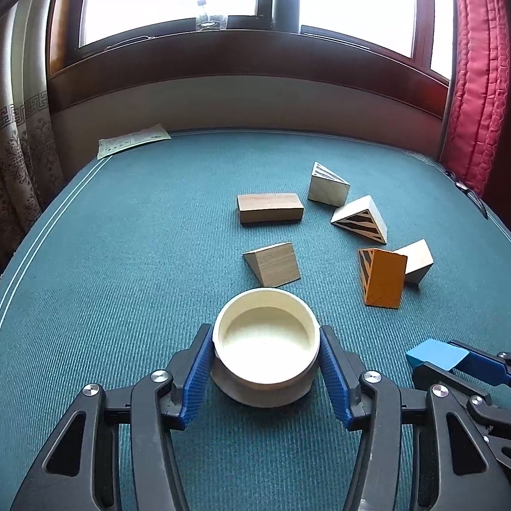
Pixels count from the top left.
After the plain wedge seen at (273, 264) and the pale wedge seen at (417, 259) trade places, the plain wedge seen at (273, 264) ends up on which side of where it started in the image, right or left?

right

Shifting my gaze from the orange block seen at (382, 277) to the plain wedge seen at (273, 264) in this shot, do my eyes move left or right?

left

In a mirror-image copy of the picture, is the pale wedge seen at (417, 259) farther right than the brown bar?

no

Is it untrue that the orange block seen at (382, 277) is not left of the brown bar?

no

